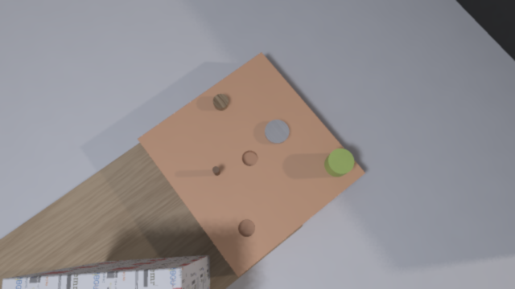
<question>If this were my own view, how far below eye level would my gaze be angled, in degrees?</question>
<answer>76</answer>
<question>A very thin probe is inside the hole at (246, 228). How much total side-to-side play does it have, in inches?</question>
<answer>0.8</answer>
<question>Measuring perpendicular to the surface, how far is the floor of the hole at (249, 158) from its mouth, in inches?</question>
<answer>0.4</answer>
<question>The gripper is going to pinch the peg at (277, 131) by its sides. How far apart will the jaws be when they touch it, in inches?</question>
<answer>1.2</answer>
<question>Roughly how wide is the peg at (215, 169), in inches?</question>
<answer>0.3</answer>
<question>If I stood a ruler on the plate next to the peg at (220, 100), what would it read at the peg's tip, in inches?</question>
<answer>0.4</answer>
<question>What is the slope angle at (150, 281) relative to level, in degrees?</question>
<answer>0</answer>
